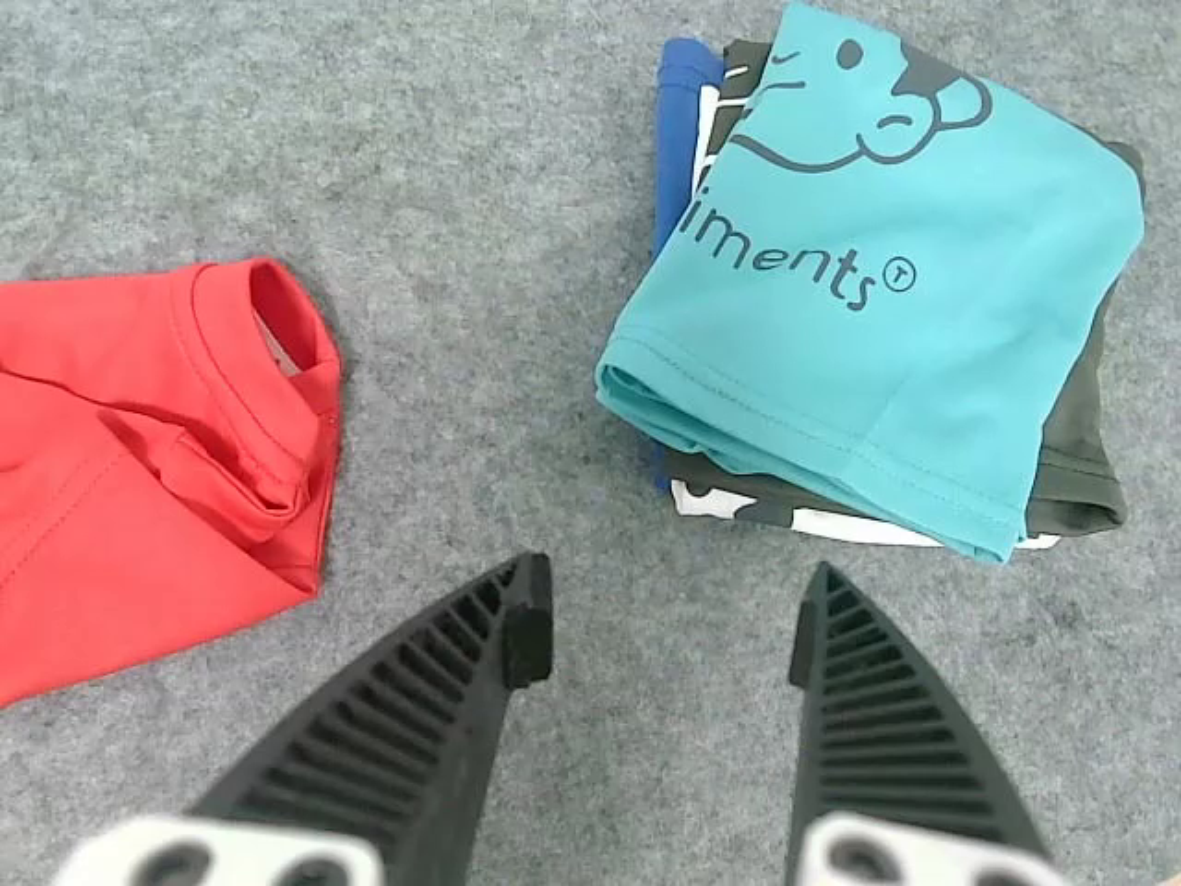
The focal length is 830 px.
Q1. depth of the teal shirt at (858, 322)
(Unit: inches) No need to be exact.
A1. about 11 in

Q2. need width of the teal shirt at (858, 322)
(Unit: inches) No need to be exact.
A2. about 5 in

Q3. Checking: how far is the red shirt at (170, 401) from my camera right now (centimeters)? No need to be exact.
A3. about 26 cm

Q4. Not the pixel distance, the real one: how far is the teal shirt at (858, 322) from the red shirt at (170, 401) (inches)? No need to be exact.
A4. about 9 in

